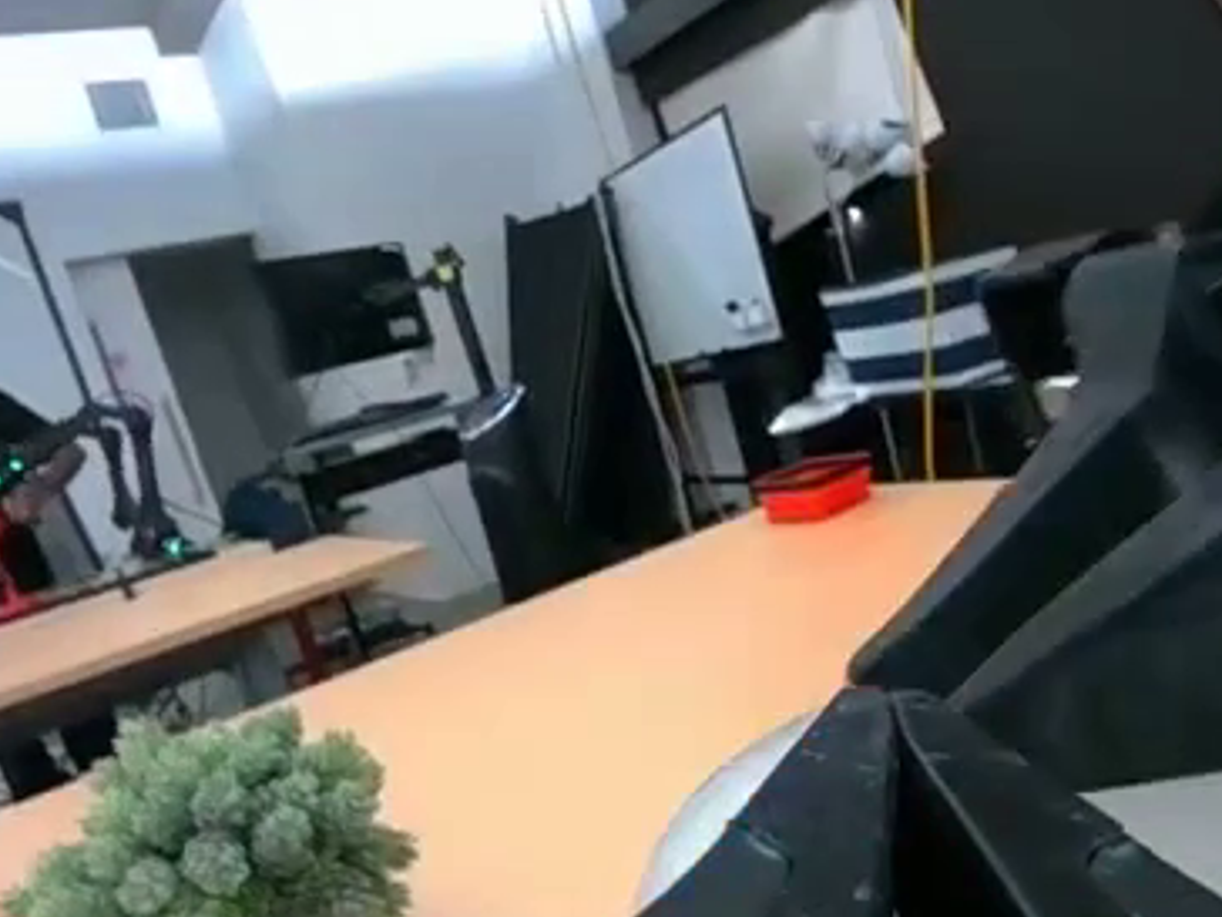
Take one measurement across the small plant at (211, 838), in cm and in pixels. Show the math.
Real size ≈ 12.3 cm
Edge pixels: (39, 861), (375, 817)
Size in the image = √((375 − 39)² + (861 − 817)²) = 339 px
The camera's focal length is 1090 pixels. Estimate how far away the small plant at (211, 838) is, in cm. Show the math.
Depth = focal length × real size / size in the image = 1090 × 12.3 / 339 = 39.5 cm
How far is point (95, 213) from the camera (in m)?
4.046
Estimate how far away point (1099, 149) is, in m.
2.272
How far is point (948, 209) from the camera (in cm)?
254.2
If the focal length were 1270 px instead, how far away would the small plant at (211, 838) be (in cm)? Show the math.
Depth = focal length × real size / size in the image = 1270 × 12.3 / 339 = 46.1 cm
